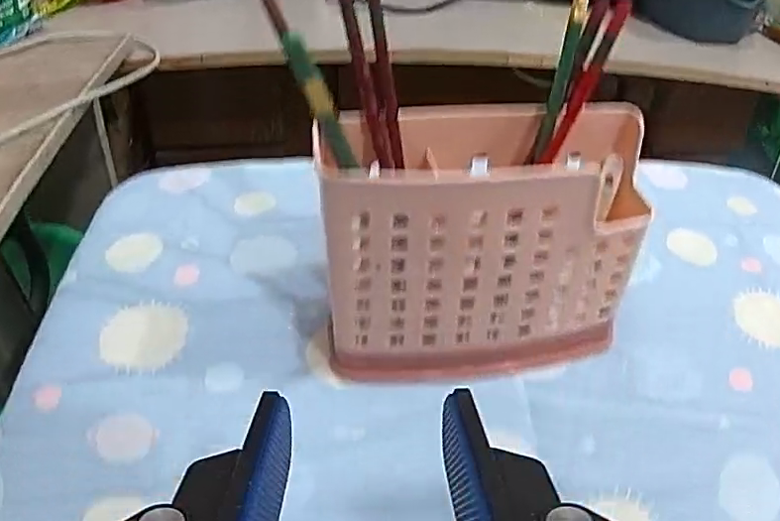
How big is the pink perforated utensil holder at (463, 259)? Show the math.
Real size ≈ 16.1 cm
Opposite edges: (478, 106), (496, 374)
Size in pixels = √((496 − 478)² + (374 − 106)²) = 269 px
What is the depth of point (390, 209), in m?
0.285
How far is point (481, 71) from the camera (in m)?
0.786
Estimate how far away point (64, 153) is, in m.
0.707
